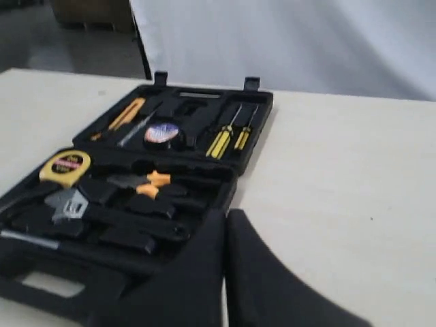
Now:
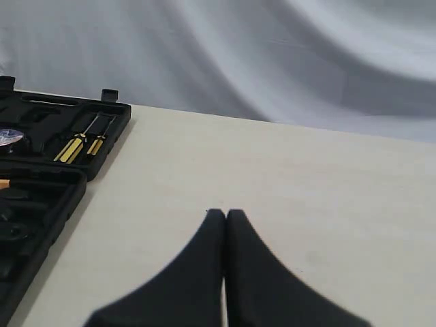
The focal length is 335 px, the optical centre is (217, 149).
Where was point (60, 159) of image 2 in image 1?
[211, 153]
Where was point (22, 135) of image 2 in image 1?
[177, 129]
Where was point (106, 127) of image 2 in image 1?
[250, 118]
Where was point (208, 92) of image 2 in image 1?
[353, 68]
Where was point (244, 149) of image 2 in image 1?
[413, 140]
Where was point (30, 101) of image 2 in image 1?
[181, 95]
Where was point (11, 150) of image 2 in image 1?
[169, 146]
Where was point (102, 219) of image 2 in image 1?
[255, 220]
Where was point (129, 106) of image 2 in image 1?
[271, 94]
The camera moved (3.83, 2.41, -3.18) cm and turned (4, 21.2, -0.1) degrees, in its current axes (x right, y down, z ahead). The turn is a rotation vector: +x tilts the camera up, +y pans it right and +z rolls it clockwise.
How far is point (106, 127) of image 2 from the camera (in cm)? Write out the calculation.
Same point in image 1: (250, 118)
Lens distortion: small
With the camera's turn undone = (250, 118) rotated by (-4, -21.2, 0.1) degrees = (124, 141)
Shift in x = 124 - 106 = 18 px
Pixels from centre = 124 - 217 = -93 px
Depth = (focal length * move right - pixels from centre * move ahead) / shift = (335 * 3.83 - (-93) * (-3.18)) / 18 = (1283.05 - 295.74) / 18 = 987.31 / 18 = 54.9 cm
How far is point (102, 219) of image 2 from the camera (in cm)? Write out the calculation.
Same point in image 1: (255, 220)
Lens distortion: small
With the camera's turn undone = (255, 220) rotated by (-4, -21.2, 0.1) degrees = (128, 247)
Shift in y = 247 - 219 = 28 px
Pixels from centre = 247 - 149 = 98 px
Depth = (focal length * move down - pixels from centre * move ahead) / shift = (335 * 2.41 - 98 * (-3.18)) / 28 = (807.35 - (-311.64)) / 28 = 1118.99 / 28 = 40.0 cm
